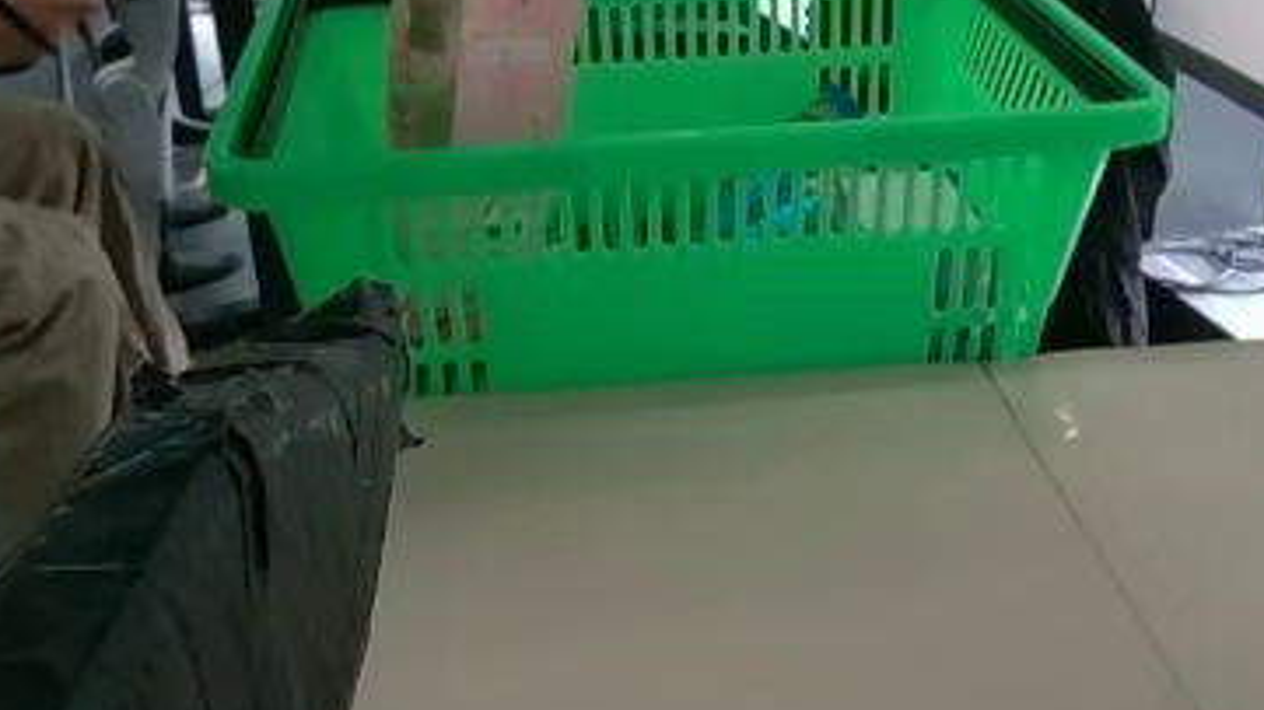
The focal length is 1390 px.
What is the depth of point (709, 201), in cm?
58.4
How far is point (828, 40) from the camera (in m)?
0.81
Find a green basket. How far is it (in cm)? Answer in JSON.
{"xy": [702, 232], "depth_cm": 59.5}
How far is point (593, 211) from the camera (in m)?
0.58
